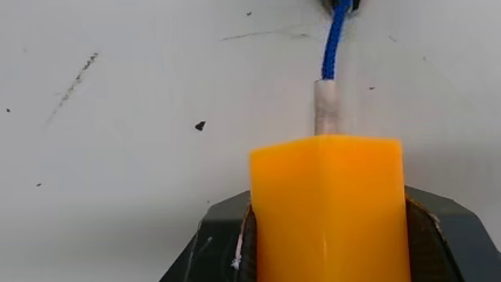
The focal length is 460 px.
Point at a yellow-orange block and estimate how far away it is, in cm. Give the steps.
Pixel: (326, 191)
Endpoints: (258, 227), (404, 216)
Span in the image = sqrt((404 - 258)**2 + (227 - 216)**2) = 146 px
Real span ~ 2.7 cm
Depth = focal length * real span / span in the image = 460 * 2.7 / 146 = 8.5 cm
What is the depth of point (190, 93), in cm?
11.0
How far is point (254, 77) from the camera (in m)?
0.110
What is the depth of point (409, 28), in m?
0.112
